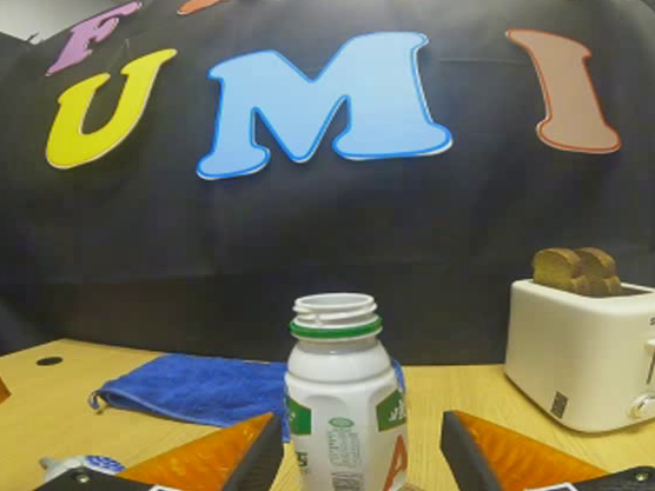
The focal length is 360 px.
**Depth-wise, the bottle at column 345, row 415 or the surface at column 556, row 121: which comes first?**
The bottle at column 345, row 415.

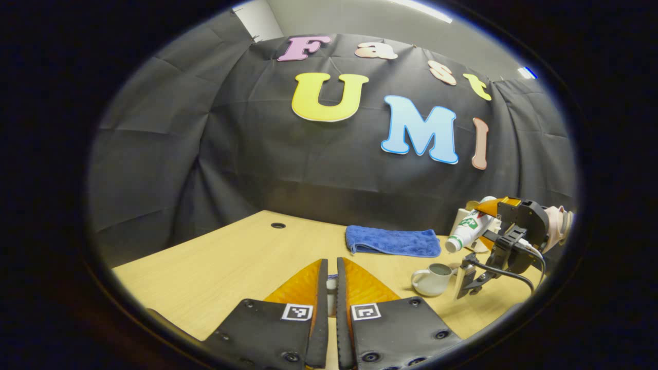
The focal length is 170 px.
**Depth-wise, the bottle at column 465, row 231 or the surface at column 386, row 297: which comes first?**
The surface at column 386, row 297.

